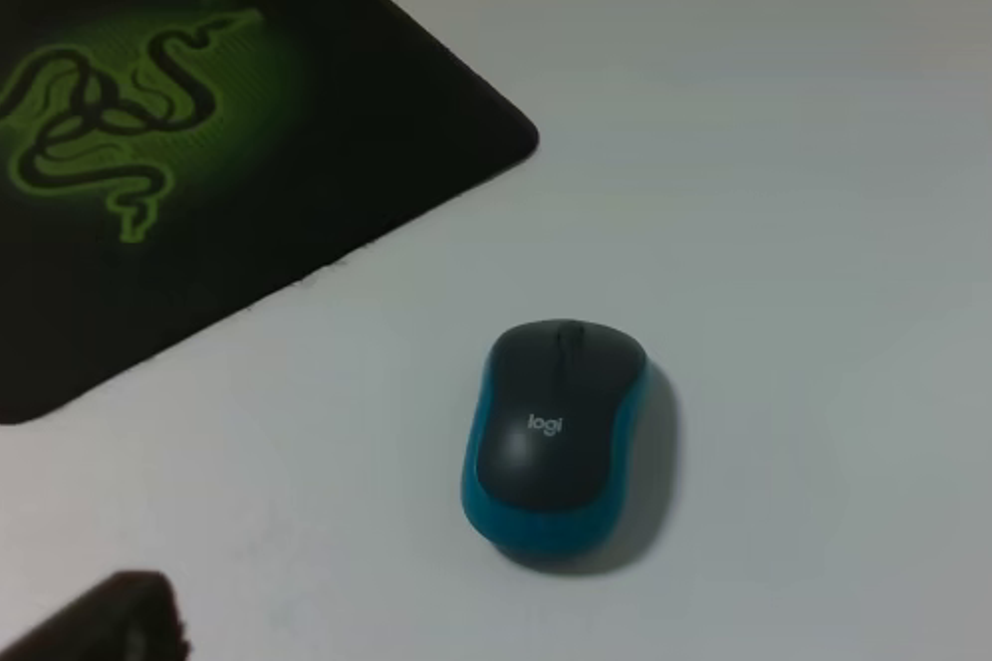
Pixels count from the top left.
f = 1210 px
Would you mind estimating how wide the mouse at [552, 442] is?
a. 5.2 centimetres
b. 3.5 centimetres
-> a
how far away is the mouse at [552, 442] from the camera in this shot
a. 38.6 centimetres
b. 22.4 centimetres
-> a
